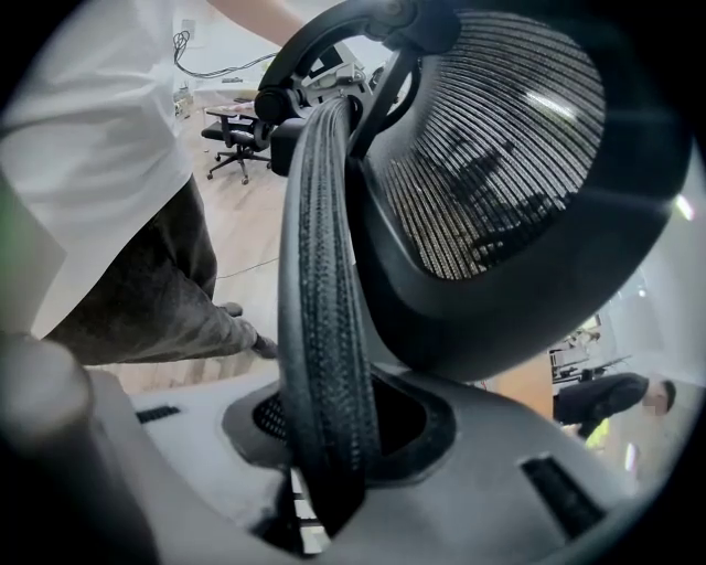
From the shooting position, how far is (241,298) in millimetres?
939

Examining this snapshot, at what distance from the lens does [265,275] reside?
3.432 feet

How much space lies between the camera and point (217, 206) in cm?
109.2

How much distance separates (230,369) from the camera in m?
0.757

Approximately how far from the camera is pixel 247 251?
1.061 m

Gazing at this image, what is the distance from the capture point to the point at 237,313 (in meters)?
0.883

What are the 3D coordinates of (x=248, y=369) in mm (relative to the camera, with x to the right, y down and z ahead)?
(-541, 492, 793)

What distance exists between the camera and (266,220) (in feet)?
3.901

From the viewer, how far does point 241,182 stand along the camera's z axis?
1238 mm

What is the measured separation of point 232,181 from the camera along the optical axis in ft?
3.990
